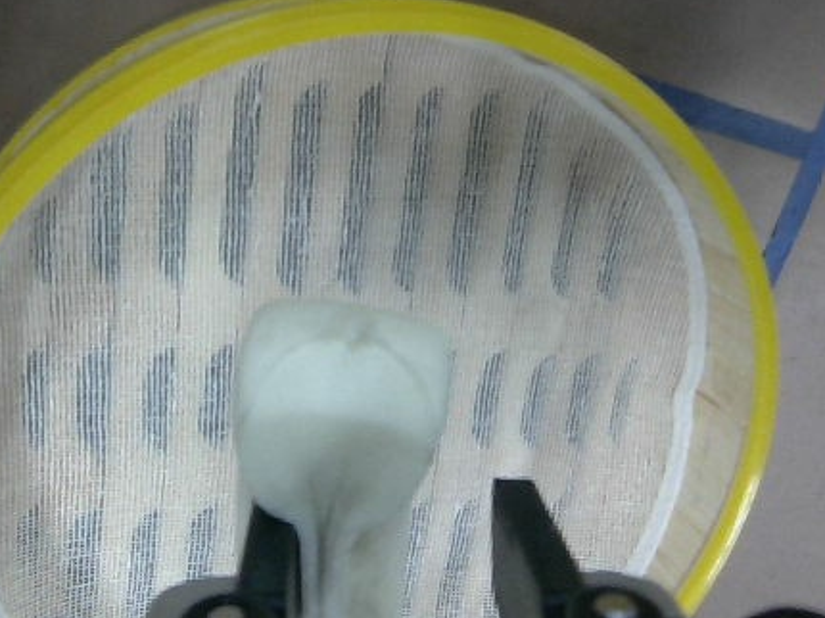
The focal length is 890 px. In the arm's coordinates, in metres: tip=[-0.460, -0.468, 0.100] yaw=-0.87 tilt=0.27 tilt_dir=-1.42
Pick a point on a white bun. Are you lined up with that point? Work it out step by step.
White bun: pixel (344, 392)
Going straight down, the gripper lands at: (386, 524)
Error right in the picture ≈ -0.004 m
Error up in the picture ≈ 0.020 m
Picture right, in the arm's axes = (cos(yaw), sin(yaw)) = (cos(-0.87), sin(-0.87)) = (0.645, -0.764)
Picture up, in the arm's axes = (-sin(yaw), cos(yaw)) = (0.764, 0.645)
Move = error right × picture right + error up × picture up = -0.004 × (0.645, -0.764) + 0.020 × (0.764, 0.645) = (0.013, 0.016) m
Target = tip + move = (-0.460, -0.468) + (0.013, 0.016) = (-0.447, -0.452) m
Distance to move = √(0.013² + 0.016²) = 0.021 m
Lined up (within 0.02 m)? 0.021 ≥ 0.02, so no
